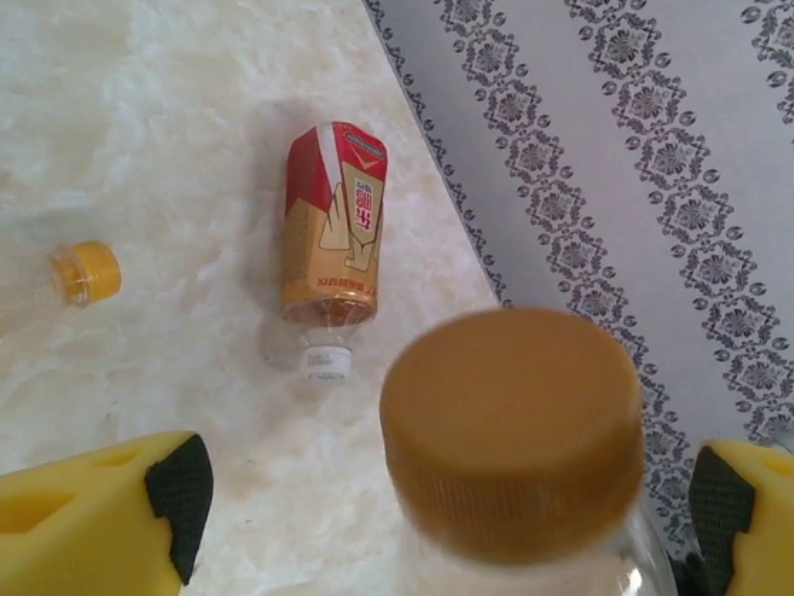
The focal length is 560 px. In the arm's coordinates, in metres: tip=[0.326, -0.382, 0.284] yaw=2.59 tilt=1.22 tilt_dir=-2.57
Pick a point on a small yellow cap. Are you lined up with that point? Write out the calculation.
Small yellow cap: pixel (86, 272)
Spot straight below the gripper: left of the picture
Error right in the picture ≈ -0.011 m (measured in the arm's xy plane; from this camera angle, the point appears right of the landing spot)
Error up in the picture ≈ 0.111 m
Picture right, in the arm's axes = (cos(yaw), sin(yaw)) = (cos(2.59), sin(2.59)) = (-0.852, 0.524)
Picture up, in the arm's axes = (-sin(yaw), cos(yaw)) = (-0.524, -0.852)
Move = error right * picture right + error up * picture up = -0.011 * (-0.852, 0.524) + 0.111 * (-0.524, -0.852) = (-0.049, -0.100) m
Target = tip + move = (0.326, -0.382) + (-0.049, -0.100) = (0.277, -0.482) m
Distance to move = sqrt((-0.049)^2 + (-0.100)^2) = 0.111 m
Lined up (within 0.02 m)? 0.111 >= 0.02, so no
